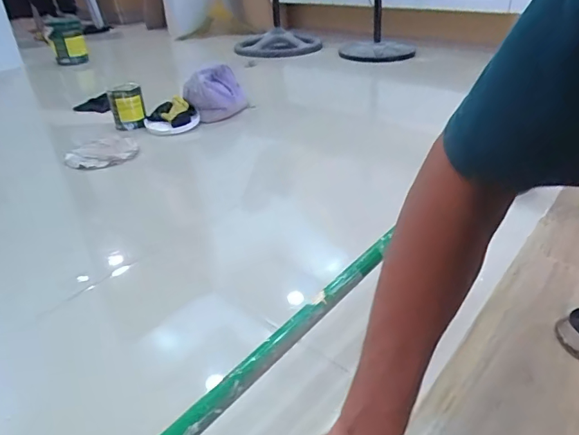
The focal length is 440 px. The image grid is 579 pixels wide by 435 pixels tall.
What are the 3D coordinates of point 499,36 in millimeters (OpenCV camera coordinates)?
(977, -842, 2041)

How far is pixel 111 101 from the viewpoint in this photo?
133.7 cm

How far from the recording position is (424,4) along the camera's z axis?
1.969 m

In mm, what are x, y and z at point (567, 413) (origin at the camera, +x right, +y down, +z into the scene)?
(331, 233, 523)

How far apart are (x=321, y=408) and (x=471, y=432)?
0.580 ft

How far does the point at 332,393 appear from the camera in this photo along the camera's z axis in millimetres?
555

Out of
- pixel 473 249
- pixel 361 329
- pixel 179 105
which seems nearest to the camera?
pixel 473 249

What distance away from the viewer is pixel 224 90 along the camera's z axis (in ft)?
4.838

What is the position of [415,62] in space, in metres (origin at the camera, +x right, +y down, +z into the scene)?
(0.578, -0.710, 2.016)

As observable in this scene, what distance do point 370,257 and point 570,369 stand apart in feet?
0.977

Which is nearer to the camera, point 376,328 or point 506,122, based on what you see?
point 506,122

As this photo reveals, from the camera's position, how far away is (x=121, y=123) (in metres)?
1.437

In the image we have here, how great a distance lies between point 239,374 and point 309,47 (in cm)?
210.5

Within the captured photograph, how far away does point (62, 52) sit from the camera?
2.513 m

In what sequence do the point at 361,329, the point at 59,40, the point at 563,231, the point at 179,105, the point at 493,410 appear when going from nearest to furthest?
the point at 493,410 < the point at 361,329 < the point at 563,231 < the point at 179,105 < the point at 59,40

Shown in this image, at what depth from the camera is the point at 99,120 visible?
239.3cm

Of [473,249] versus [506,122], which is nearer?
[506,122]

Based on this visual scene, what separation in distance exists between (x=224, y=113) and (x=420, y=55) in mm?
1053

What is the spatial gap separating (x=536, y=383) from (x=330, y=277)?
2363 mm

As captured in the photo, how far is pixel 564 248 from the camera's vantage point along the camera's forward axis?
0.782 metres

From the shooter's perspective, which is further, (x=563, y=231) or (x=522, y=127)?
(x=563, y=231)

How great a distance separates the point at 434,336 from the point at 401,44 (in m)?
1.855

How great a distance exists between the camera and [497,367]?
58.6cm
